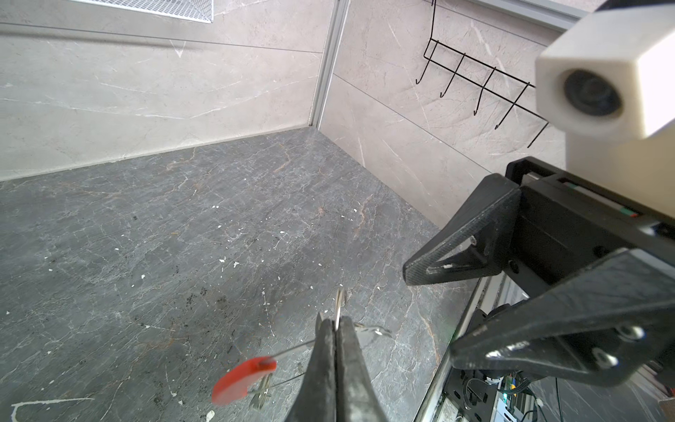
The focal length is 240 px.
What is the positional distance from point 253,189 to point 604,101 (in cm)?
57.3

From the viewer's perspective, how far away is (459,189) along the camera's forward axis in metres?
0.67

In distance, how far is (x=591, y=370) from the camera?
0.10 meters

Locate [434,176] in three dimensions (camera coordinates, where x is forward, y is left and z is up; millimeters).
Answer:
(710, -293, 65)

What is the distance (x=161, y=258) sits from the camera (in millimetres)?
395

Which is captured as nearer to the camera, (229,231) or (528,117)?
(229,231)

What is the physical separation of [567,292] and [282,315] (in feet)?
1.23

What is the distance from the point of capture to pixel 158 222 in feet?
1.44

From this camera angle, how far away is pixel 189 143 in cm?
62.4

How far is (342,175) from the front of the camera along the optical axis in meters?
0.72

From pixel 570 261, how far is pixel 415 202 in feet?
2.20

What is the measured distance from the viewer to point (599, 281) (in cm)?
8.5

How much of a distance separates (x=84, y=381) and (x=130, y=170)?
375mm

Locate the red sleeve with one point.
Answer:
[243,378]

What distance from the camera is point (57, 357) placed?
28.1 cm

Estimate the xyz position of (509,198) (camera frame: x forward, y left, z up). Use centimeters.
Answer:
(12.8, -9.3, 0.0)

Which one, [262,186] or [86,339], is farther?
[262,186]
